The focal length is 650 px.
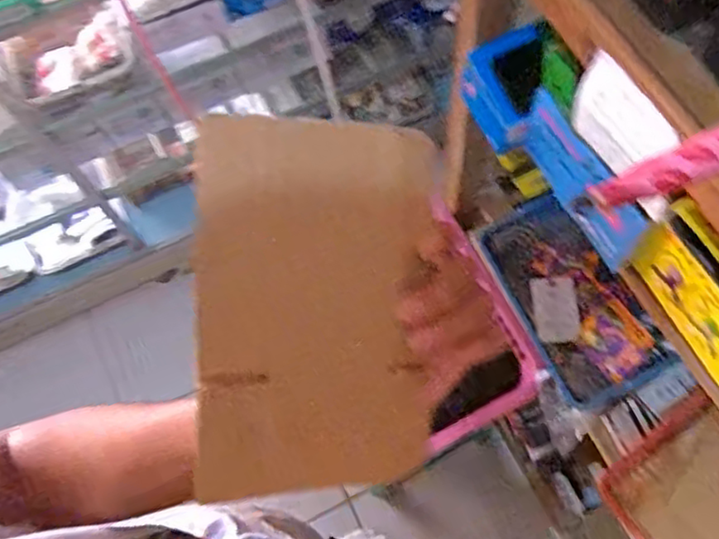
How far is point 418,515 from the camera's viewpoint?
54.65 inches

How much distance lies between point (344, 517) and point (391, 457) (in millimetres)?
1195

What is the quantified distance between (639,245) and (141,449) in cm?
49.7

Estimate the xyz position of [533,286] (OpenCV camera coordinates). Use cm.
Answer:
(24.5, 2.4, 90.3)

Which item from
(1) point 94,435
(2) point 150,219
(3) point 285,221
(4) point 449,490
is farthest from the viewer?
(2) point 150,219

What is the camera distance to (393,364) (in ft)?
1.043

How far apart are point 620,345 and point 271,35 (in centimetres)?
84.6

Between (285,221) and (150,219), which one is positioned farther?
(150,219)

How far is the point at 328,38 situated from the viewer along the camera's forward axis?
4.395ft

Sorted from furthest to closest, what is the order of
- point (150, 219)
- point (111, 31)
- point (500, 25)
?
1. point (150, 219)
2. point (111, 31)
3. point (500, 25)

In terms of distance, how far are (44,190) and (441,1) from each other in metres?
0.978

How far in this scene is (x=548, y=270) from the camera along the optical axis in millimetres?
924

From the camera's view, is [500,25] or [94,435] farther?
[500,25]

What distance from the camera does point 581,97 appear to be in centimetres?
52.1

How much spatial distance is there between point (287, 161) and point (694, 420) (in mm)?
683

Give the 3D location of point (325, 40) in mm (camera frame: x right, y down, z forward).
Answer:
(-68, -469, 1340)

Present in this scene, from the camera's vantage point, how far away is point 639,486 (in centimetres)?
77.7

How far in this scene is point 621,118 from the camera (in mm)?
517

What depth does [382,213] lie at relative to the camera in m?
0.310

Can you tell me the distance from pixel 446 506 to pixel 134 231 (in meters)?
0.929

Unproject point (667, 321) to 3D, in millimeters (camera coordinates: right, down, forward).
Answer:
(325, 55, 667)

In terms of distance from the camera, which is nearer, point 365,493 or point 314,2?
point 314,2

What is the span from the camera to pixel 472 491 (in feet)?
4.436
